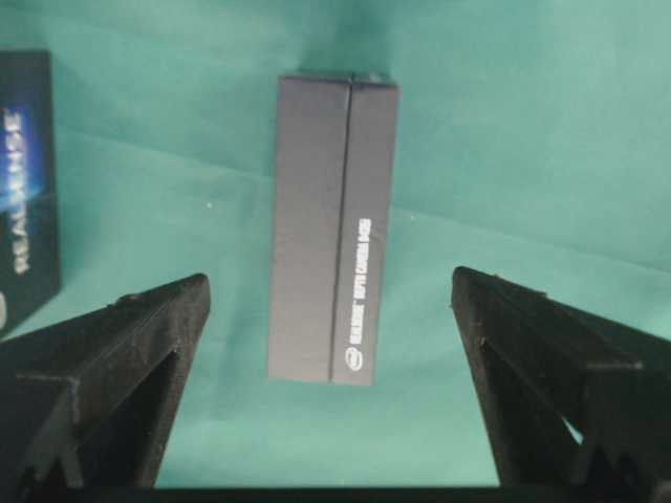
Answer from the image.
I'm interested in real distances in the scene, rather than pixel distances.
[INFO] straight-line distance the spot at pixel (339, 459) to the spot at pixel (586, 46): 0.289 m
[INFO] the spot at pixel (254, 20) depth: 0.369 m
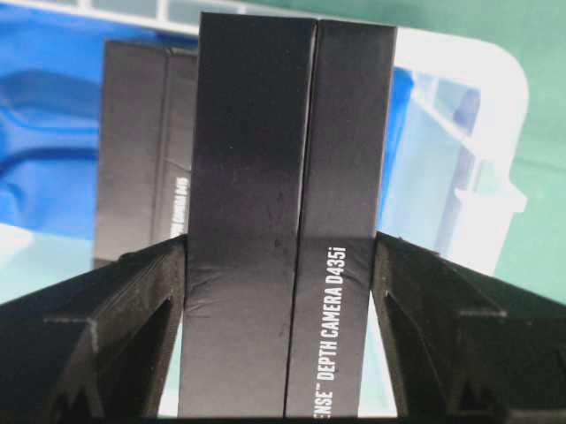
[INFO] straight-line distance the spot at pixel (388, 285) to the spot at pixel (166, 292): 0.052 m
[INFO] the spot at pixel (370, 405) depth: 0.292 m
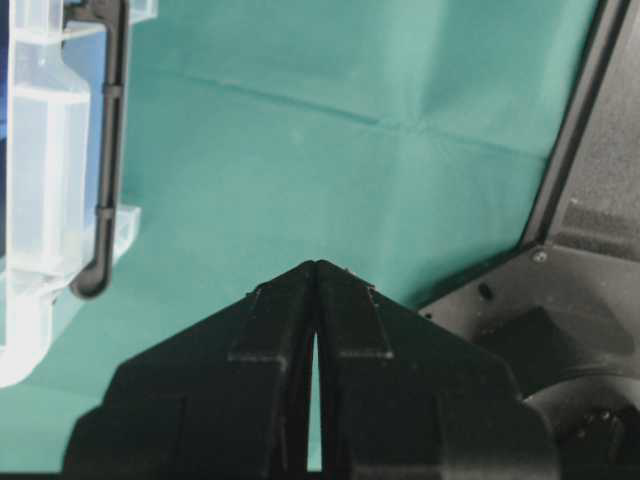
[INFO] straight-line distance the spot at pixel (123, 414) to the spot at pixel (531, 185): 0.376 m
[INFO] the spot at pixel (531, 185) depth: 0.414 m
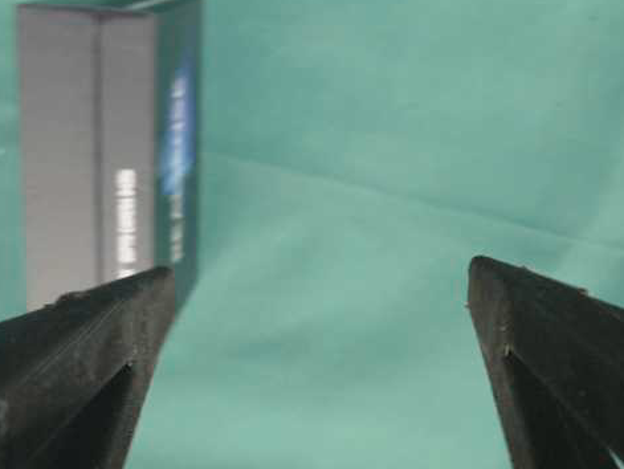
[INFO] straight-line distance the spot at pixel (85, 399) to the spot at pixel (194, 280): 0.307 m
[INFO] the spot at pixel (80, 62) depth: 0.321 m
